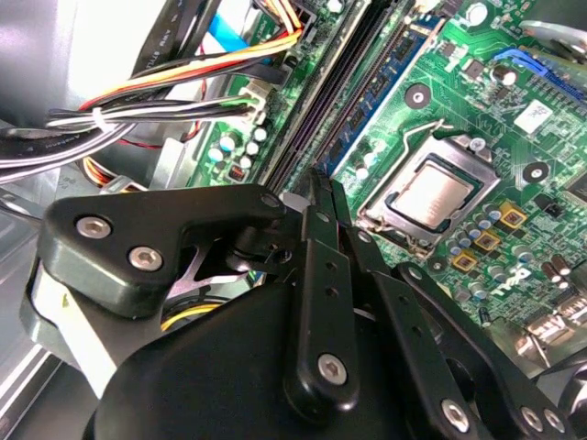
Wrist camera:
Is the spot at pixel [433, 407] at a shallower depth than the spot at pixel [147, 109]? True or false?
True.
Is the spot at pixel [424, 266] located more distant from the camera compared to the spot at pixel [438, 27]? True or false?
True.
What depth does the camera see the spot at pixel [171, 427] at?
Roughly 5.3 cm.
Give me the direct distance from the spot at pixel [272, 212] to the spot at pixel [438, 27].
Roughly 11.0 cm.
Of the two, the spot at pixel [145, 19] and the spot at pixel [272, 212], which is closest to the camera?
The spot at pixel [272, 212].
What's the 3D distance the spot at pixel [433, 407] to the spot at pixel [424, 266]?
Roughly 16.8 cm.
